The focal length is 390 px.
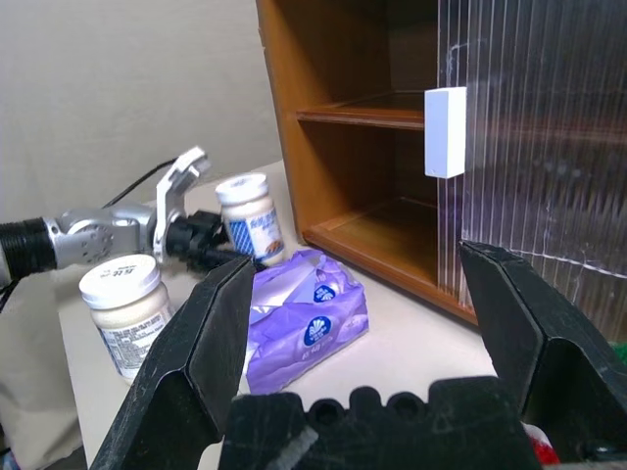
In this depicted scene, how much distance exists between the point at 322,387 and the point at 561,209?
0.652 ft

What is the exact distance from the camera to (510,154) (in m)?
0.251

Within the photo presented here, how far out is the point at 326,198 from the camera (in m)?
0.499

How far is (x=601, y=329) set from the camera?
0.781ft

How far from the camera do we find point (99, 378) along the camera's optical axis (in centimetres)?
29.8

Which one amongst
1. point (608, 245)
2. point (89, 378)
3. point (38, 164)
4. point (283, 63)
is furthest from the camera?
point (38, 164)

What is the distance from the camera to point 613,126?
20.4 centimetres

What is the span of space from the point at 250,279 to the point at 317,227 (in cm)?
38.3

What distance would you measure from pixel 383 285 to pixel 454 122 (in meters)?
0.188

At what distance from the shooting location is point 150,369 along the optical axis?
6.7 cm

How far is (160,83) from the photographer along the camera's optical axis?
2.783 feet

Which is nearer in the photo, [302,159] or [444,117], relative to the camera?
[444,117]

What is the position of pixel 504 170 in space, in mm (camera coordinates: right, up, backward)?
(132, 43, -257)

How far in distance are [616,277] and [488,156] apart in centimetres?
10.6

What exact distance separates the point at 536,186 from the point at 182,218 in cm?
33.5

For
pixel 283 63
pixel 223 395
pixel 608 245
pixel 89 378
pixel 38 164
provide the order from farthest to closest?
pixel 38 164
pixel 283 63
pixel 89 378
pixel 608 245
pixel 223 395

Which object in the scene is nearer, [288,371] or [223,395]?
[223,395]

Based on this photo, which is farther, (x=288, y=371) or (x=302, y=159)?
(x=302, y=159)

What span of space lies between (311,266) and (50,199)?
2.417 ft

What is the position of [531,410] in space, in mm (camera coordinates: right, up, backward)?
(42, -34, -72)

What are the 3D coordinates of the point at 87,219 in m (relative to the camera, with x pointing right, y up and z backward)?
(-0.222, 0.015, -0.380)

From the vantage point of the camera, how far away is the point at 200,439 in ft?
0.238

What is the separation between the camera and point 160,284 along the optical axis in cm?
29.7
